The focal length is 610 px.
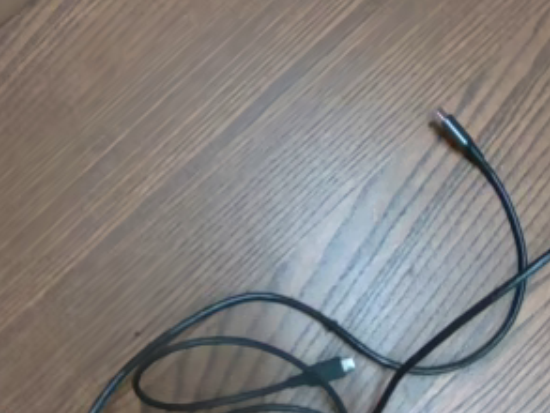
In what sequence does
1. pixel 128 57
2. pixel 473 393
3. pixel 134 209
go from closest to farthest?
pixel 473 393
pixel 134 209
pixel 128 57

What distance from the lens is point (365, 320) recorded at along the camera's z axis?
0.375m

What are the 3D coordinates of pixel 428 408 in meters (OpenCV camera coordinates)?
(0.094, 0.123, 0.359)

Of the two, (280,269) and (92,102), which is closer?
(280,269)

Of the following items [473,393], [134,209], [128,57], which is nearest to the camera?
[473,393]

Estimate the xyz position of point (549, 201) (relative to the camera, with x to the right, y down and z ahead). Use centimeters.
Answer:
(18.0, -0.3, 38.6)

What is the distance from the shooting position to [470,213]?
1.272 feet

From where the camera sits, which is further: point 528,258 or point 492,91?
point 492,91

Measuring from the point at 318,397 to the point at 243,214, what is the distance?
12.4 cm

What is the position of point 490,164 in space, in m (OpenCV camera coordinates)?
(0.143, -0.028, 0.395)

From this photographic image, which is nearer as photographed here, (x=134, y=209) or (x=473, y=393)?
(x=473, y=393)

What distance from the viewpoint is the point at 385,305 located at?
377mm

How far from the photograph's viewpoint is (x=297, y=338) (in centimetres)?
37.5

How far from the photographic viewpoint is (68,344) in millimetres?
384

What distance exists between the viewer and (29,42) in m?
0.438

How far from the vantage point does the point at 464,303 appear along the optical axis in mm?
374

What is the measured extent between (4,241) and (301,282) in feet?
0.630

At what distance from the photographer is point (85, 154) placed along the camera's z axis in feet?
1.361

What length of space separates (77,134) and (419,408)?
283mm

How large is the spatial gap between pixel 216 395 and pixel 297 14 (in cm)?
26.1

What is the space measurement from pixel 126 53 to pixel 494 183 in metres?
0.263

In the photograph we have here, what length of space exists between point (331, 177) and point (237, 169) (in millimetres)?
62

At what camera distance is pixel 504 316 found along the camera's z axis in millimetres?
370
